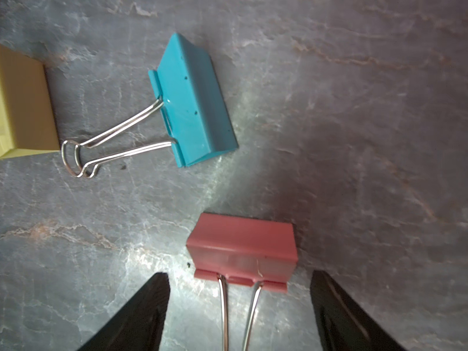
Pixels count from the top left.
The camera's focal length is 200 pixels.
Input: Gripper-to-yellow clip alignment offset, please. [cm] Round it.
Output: Left: 12 cm, up: 7 cm
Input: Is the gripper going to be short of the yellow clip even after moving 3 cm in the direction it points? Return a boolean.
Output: True
